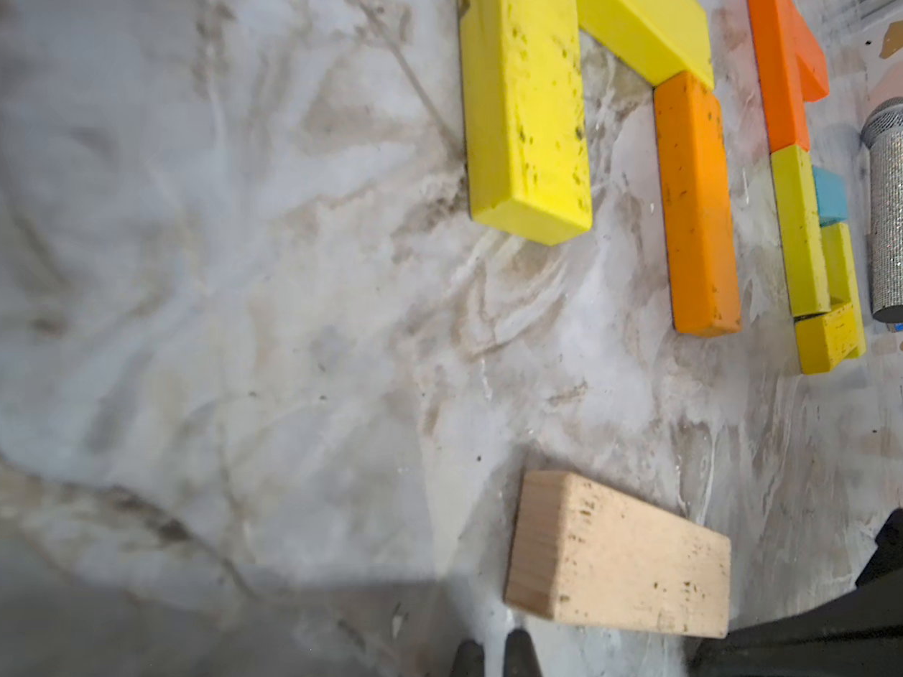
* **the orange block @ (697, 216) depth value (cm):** 17
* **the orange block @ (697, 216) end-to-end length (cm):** 9
